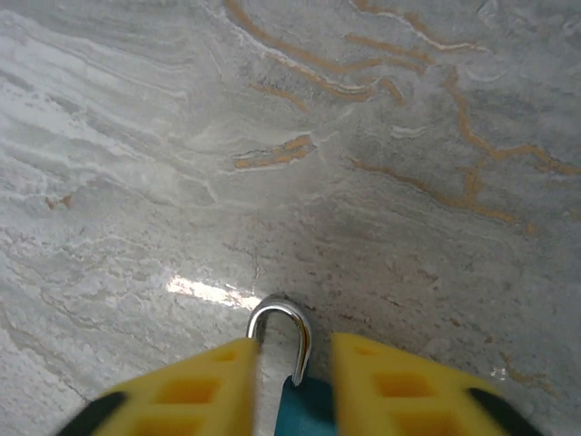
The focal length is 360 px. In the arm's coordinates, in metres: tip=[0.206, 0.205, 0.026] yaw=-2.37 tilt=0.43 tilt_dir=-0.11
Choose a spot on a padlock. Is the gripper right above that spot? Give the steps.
Padlock: at (308, 337)
Spot straight below the gripper: (306, 335)
Offset right in the image: about 0.001 m
Offset up in the image: about -0.001 m
Image right, in the arm's axes = (cos(yaw), sin(yaw)) = (cos(-2.37), sin(-2.37)) = (-0.717, -0.697)
Image up, in the arm's axes = (-sin(yaw), cos(yaw)) = (0.697, -0.717)
Move = offset right * image right + offset up * image up = 0.001 * (-0.717, -0.697) + (-0.001) * (0.697, -0.717) = (-0.001, 0.000) m
New position = tip + move = (0.206, 0.205) + (-0.001, 0.000) = (0.205, 0.205) m
Length of the move = sqrt((-0.001)^2 + 0.000^2) = 0.001 m
Lined up (within 0.02 m)? 0.001 < 0.02, so yes
